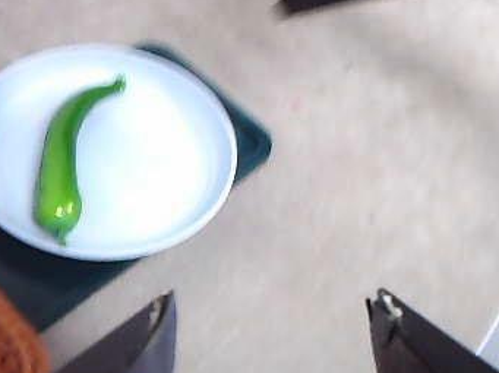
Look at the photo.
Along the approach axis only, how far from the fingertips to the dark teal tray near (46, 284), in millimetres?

287 millimetres

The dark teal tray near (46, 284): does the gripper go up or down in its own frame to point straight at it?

Down

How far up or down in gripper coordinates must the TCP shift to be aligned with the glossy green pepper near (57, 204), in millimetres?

Down: 107 millimetres

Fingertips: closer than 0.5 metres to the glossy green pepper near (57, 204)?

Yes

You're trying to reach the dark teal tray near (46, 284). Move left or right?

Left

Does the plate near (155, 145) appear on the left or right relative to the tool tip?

Left

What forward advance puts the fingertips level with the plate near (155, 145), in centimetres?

41.3 centimetres

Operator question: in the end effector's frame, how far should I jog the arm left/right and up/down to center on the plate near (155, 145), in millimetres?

Left: 100 millimetres and down: 95 millimetres

